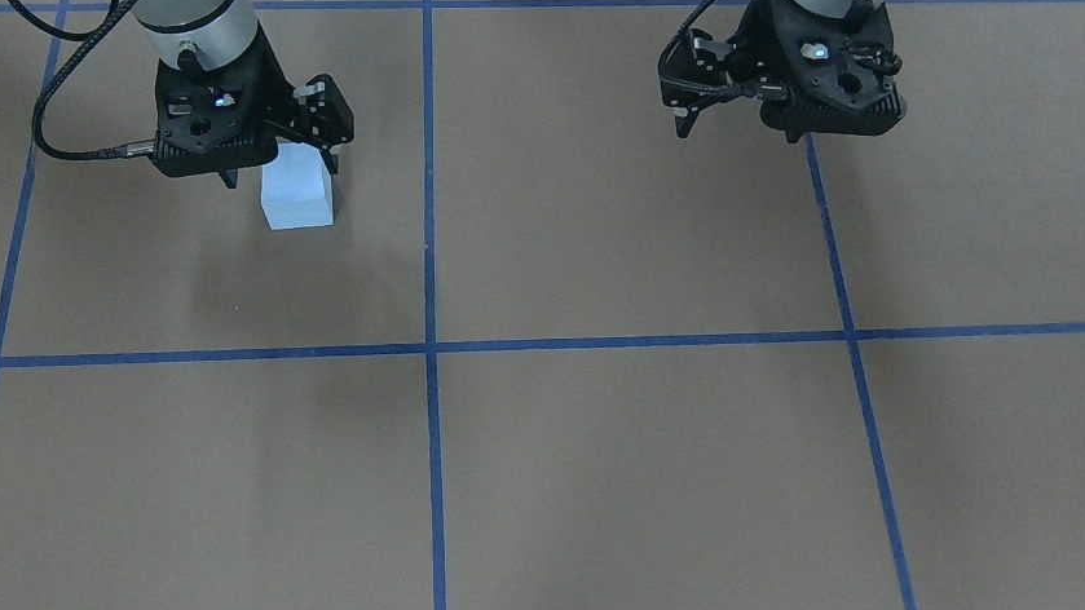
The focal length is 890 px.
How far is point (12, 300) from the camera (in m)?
0.84
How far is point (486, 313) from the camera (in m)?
0.85
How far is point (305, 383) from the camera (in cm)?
81.4
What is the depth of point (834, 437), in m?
0.82
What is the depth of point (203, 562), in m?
0.75
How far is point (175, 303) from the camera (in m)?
0.84
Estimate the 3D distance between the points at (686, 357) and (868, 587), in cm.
24.5
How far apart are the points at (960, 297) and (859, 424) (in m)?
0.18
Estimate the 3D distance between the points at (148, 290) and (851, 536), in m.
0.68
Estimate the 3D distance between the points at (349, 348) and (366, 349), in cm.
1.6
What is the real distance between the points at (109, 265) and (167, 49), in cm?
33.3
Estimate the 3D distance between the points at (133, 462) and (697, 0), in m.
0.76
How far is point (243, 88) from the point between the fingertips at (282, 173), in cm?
15.2
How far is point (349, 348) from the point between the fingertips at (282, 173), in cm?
17.3
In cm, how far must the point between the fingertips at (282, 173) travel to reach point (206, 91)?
18.0
